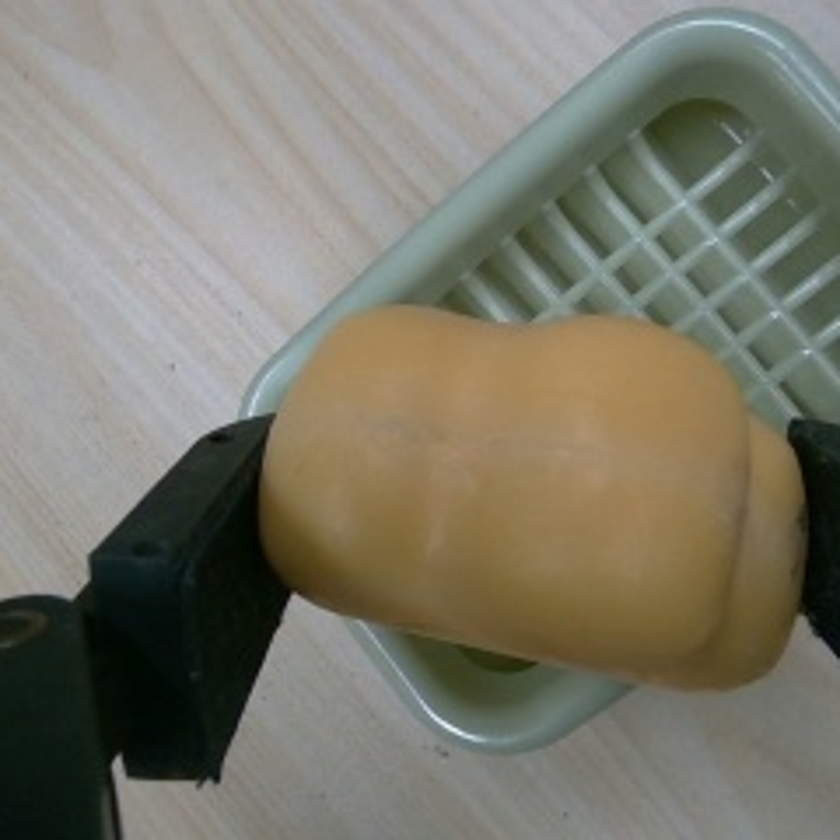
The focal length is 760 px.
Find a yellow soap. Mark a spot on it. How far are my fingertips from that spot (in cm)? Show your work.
Where the fingertips would meet: at (531, 463), depth ≈ 11.2 cm
Yellow soap: at (530, 484), depth ≈ 7.1 cm
Ahead = object depth − fingertip depth = 7.1 − 11.2 = -4.1 cm
Right of the fingertips ≈ -0.3 cm
Down from the fingertips ≈ 0.0 cm
Total distance = √(ahead² + right² + down²) = √((-4.1)² + (-0.3)² + 0.0²) = 4.1 cm
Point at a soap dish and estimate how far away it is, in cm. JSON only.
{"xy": [705, 204], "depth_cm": 14.1}
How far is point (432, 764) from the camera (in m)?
0.17
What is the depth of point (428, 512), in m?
0.07
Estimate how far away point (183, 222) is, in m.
0.18
